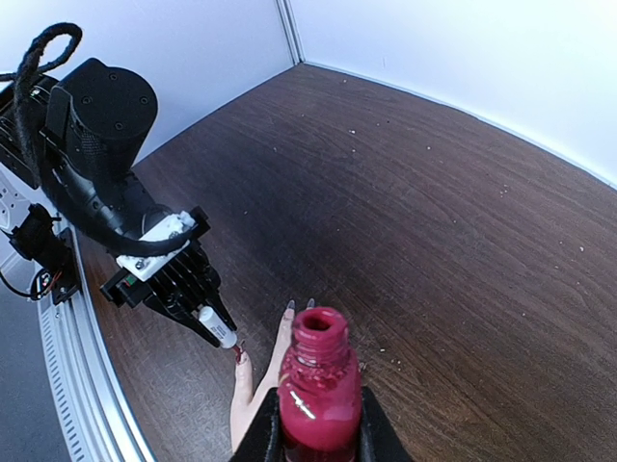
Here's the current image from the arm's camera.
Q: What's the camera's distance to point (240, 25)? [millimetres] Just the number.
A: 704
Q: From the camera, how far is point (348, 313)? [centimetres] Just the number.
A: 34.9
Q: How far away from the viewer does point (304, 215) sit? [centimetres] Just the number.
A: 45.4
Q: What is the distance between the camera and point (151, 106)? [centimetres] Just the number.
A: 18.2
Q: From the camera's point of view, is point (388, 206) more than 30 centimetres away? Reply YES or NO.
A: YES
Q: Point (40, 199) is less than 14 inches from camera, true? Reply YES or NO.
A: NO
